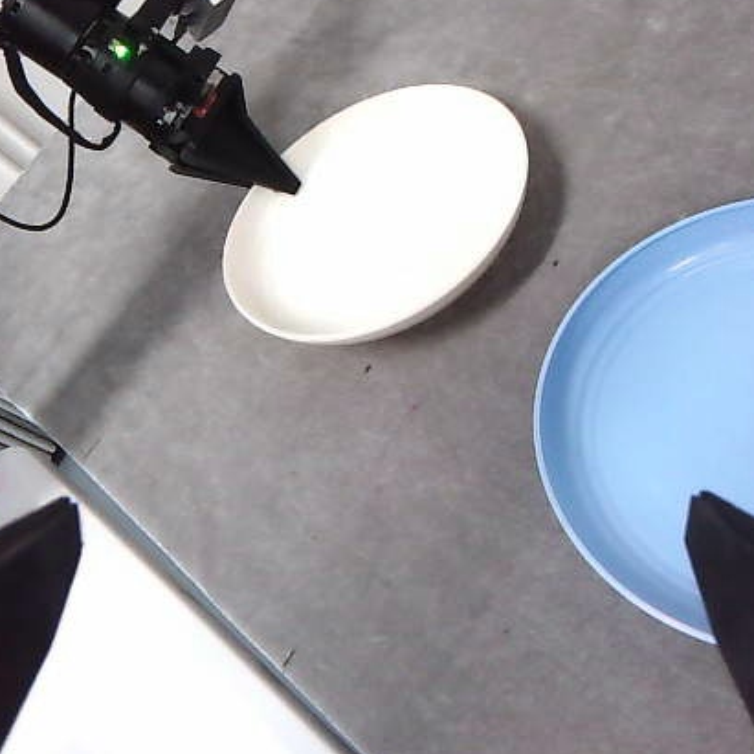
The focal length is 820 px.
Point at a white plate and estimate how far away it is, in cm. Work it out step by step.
Location: (402, 210)
Edge pixels: (266, 329), (497, 99)
Size in pixels = √((497 − 266)² + (329 − 99)²) = 326 px
Physical size ≈ 18.8 cm
Distance = focal length × physical size / size in pixels = 820 × 18.8 / 326 = 47.3 cm
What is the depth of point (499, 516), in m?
0.39
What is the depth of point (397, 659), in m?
0.39
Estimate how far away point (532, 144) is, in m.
0.49
